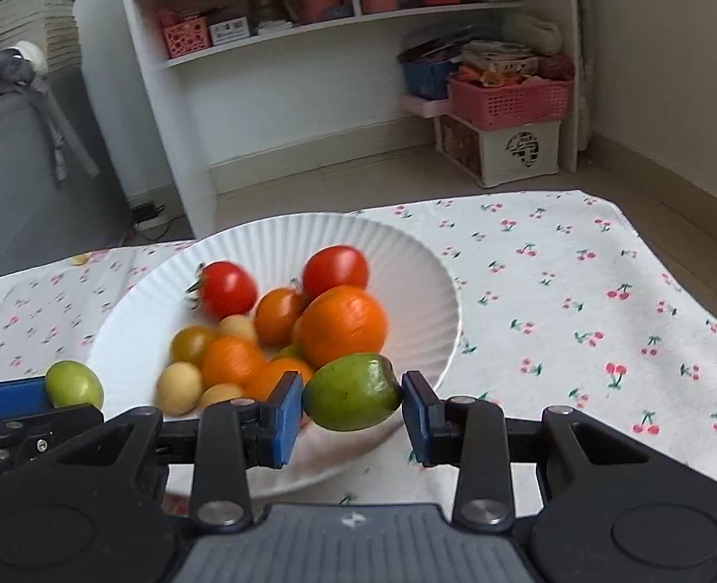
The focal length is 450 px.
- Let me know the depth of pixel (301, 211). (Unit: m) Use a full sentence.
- The camera is separated from pixel (301, 211) by 1.134 m.
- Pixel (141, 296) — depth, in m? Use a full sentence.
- The depth at pixel (141, 296) is 0.273 m.
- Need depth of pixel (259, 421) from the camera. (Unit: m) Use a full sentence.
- The image puts pixel (259, 421) at a depth of 0.103 m.
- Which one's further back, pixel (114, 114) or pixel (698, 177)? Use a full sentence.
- Measured from the camera, the farther of pixel (114, 114) and pixel (698, 177) is pixel (114, 114).
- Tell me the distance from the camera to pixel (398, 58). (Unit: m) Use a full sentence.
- From the lens, pixel (398, 58) is about 1.197 m away.
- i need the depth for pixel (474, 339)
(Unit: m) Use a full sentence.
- Along the camera's viewing axis, pixel (474, 339) is 0.247 m out.
